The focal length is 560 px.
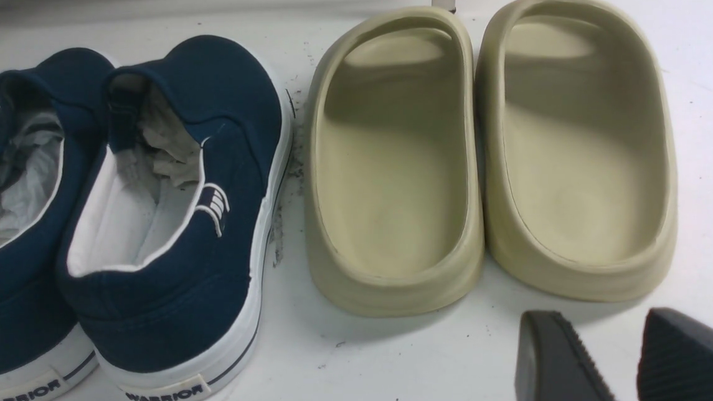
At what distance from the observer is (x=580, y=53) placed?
0.366 meters

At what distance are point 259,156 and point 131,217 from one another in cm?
8.2

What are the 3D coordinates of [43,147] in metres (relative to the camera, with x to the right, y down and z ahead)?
(-0.193, -0.033, 0.359)

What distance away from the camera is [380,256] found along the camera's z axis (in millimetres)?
314

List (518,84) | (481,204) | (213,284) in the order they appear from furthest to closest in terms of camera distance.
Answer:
1. (518,84)
2. (481,204)
3. (213,284)

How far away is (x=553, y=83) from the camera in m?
0.366

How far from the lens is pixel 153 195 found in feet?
1.188

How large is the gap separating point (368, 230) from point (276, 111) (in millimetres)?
102

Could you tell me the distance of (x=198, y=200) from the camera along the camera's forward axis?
0.914 feet

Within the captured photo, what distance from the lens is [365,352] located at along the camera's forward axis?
1.026 feet

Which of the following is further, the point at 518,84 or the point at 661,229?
the point at 518,84

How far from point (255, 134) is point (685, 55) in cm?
31.6

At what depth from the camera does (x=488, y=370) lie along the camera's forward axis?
0.971 feet

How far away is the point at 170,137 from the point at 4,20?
0.366m

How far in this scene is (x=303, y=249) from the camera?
0.360 metres

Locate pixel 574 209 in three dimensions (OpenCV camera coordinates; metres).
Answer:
(0.124, 0.005, 0.317)

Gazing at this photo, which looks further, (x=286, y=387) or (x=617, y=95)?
(x=617, y=95)

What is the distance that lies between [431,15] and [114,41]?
0.989 ft

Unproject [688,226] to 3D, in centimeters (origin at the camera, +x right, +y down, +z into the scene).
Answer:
(19.3, 1.5, 32.3)

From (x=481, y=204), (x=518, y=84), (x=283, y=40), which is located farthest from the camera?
(x=283, y=40)

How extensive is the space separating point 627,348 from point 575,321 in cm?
2.8

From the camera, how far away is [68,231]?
0.278 m

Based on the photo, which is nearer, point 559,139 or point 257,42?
point 559,139
